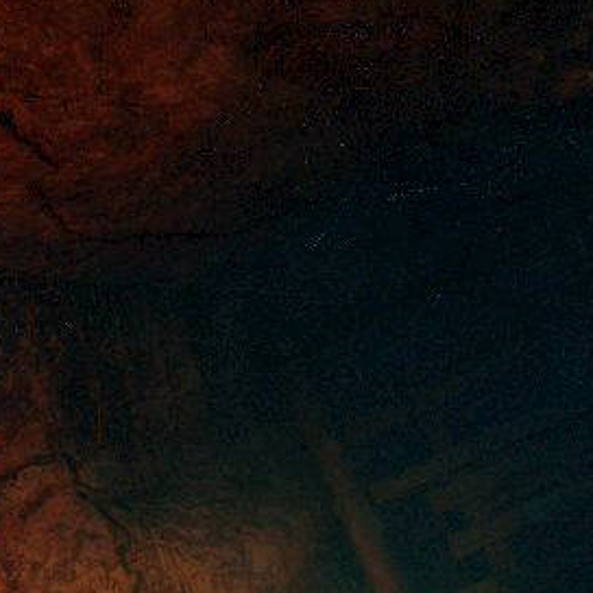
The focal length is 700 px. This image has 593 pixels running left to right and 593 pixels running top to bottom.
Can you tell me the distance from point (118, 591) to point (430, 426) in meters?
3.61

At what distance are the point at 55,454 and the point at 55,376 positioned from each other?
842 millimetres

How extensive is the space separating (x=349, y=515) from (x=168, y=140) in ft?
12.9

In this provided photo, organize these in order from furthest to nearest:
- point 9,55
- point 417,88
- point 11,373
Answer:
point 11,373
point 417,88
point 9,55

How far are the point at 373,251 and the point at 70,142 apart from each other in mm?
4411

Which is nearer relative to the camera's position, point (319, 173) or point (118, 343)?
point (319, 173)

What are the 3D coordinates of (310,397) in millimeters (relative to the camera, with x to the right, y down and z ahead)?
(136, 1091, 7304)

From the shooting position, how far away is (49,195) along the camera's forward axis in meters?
5.12

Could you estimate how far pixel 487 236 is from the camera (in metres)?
7.98

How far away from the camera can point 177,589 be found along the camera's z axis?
6.57 m

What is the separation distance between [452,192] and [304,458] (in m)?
3.23

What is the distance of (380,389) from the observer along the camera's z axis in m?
7.41

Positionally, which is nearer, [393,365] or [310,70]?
[310,70]

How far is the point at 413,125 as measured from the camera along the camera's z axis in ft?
19.1

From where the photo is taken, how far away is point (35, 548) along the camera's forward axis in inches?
243

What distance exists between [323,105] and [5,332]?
3.13 m

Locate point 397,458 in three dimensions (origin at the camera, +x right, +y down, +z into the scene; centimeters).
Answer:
(125, 204, 855)

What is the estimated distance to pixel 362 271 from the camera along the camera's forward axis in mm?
8188

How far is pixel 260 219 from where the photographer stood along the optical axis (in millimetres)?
6560

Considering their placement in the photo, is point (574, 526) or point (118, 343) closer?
point (118, 343)

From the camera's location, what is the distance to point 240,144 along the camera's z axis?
5.52 m

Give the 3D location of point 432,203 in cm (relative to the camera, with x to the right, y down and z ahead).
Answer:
(136, -87, 757)

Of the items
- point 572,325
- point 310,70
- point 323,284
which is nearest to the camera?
point 310,70
